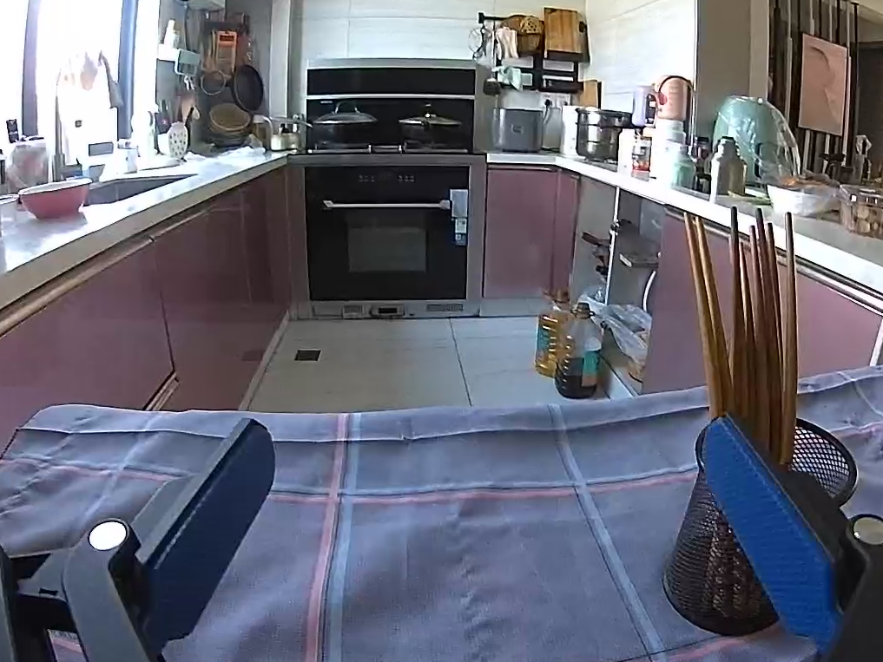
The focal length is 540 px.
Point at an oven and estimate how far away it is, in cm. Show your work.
Position in the image: (393, 227)
Endpoints: (305, 235), (481, 235)
Span in pixels = 481 − 305 = 176 px
Real span ≈ 80.8 cm
Depth = focal length × real span / span in pixels = 540 × 80.8 / 176 = 247.9 cm
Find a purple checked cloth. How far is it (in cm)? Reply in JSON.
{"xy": [441, 614], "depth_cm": 23.6}
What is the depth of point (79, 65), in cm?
103.4
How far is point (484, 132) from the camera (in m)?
2.704
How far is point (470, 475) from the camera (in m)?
0.352
